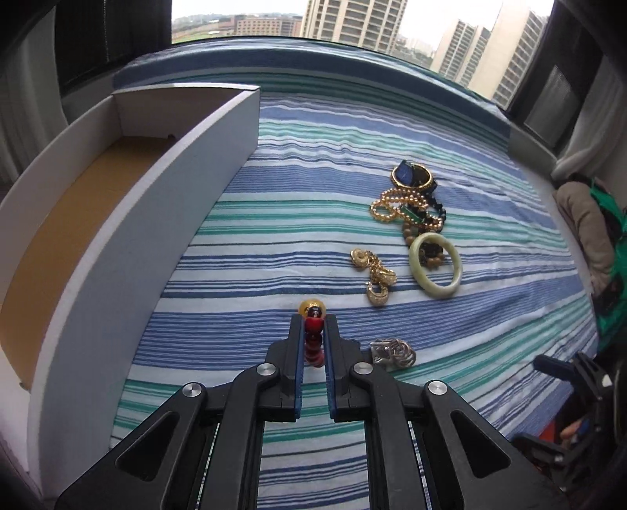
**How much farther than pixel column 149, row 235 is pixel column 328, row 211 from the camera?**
around 12.2 cm

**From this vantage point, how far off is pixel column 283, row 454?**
around 14.4 cm

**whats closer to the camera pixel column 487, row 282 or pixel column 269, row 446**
pixel column 269, row 446

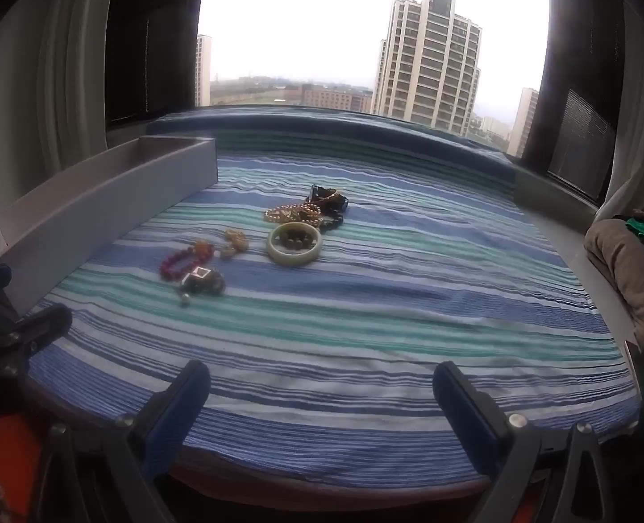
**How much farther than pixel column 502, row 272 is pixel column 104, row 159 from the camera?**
around 9.9 cm

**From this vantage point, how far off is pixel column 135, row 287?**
around 28.8 cm

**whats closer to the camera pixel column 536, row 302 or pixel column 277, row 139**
pixel column 536, row 302

